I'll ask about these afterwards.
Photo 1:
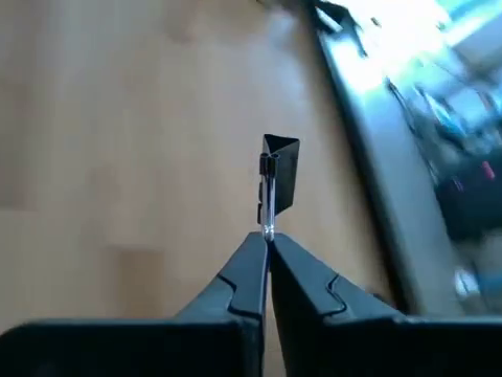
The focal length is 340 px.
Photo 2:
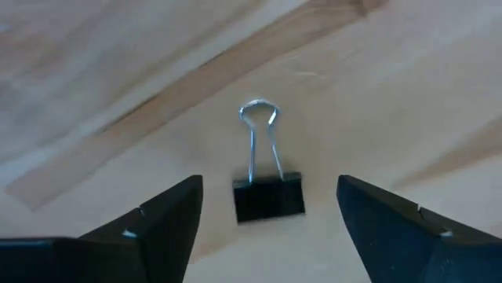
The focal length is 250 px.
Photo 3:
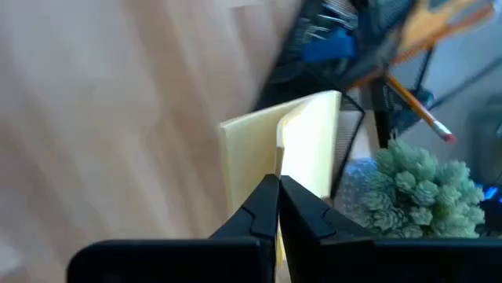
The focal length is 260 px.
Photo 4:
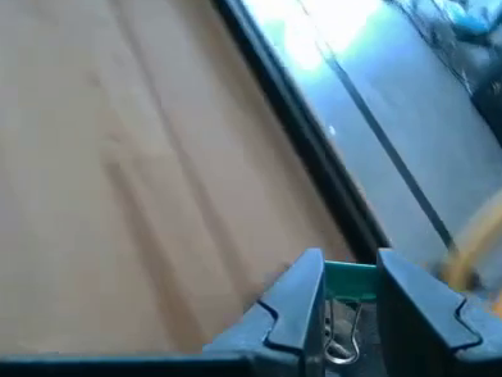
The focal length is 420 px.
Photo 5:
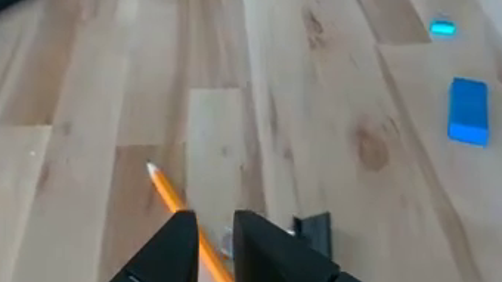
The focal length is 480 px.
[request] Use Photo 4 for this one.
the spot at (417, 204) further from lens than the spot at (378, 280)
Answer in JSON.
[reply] {"answer": true}
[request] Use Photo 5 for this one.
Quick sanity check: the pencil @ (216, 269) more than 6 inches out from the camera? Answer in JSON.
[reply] {"answer": true}
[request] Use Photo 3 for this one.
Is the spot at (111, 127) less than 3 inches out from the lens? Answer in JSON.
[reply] {"answer": false}
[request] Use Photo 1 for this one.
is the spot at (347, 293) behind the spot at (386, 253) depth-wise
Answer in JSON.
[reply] {"answer": false}
